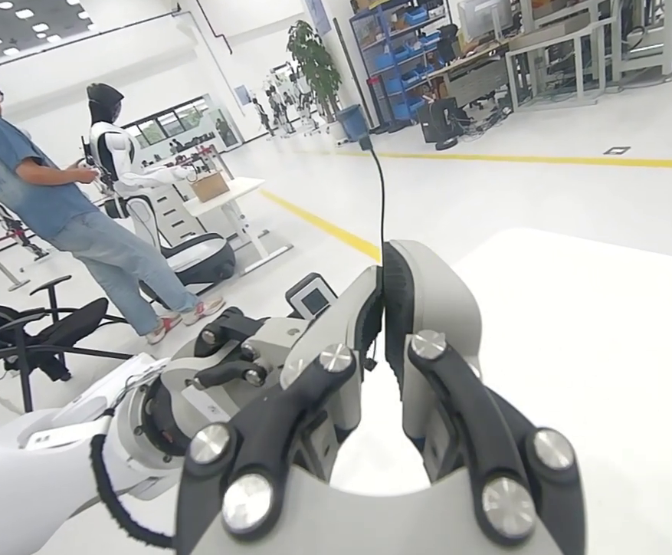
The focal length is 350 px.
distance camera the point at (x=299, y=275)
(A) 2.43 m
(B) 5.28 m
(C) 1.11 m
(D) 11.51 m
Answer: A
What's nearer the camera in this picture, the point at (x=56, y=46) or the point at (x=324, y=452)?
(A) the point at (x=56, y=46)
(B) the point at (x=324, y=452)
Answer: B
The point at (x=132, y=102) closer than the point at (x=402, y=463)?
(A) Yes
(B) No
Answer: B
